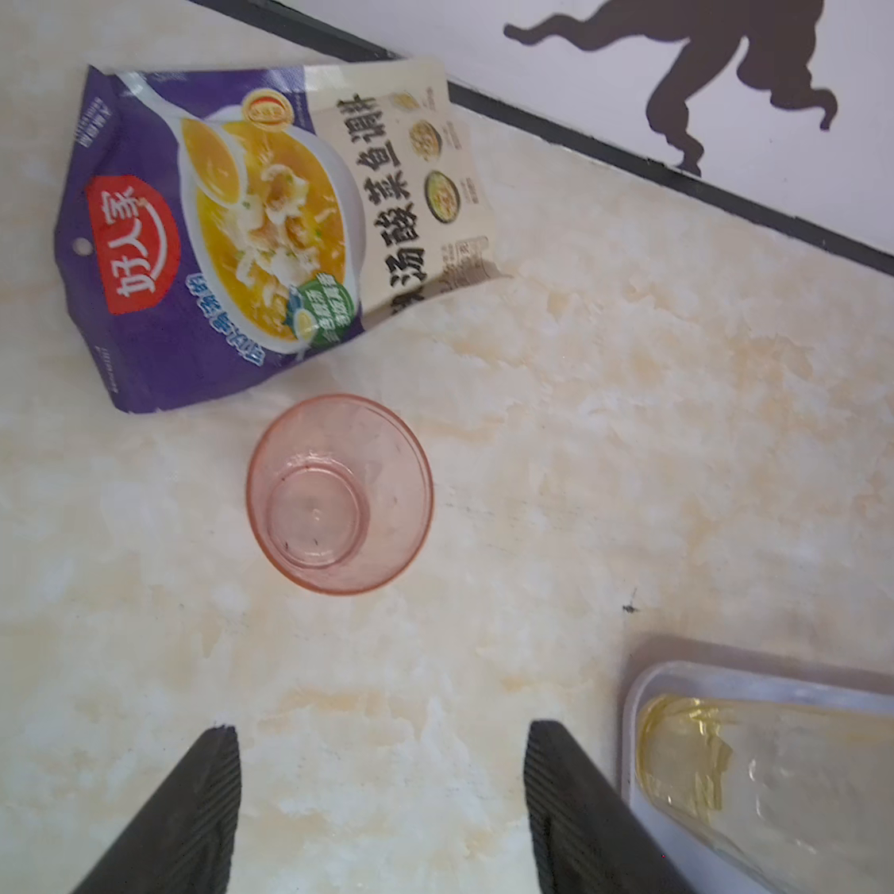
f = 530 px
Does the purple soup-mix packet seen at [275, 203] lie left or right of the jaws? Left
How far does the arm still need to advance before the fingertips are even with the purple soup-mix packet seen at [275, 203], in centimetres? 25.9 centimetres
